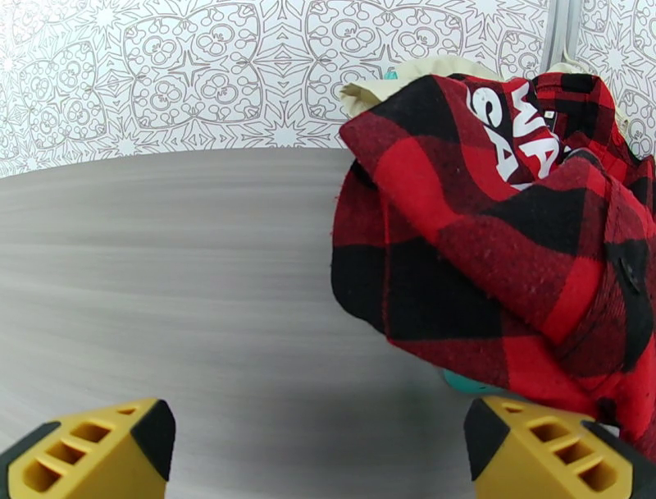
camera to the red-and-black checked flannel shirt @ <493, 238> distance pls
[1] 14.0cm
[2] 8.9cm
2
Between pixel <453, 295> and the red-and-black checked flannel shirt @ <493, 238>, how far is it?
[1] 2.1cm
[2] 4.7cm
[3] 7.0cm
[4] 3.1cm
1
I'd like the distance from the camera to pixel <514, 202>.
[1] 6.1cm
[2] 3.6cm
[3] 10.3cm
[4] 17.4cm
3
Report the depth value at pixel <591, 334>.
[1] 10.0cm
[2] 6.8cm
2
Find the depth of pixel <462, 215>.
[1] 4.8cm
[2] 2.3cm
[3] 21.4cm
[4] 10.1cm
4
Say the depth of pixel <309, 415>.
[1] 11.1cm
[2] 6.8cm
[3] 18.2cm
3
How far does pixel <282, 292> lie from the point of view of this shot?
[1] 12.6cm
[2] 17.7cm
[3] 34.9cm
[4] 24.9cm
4
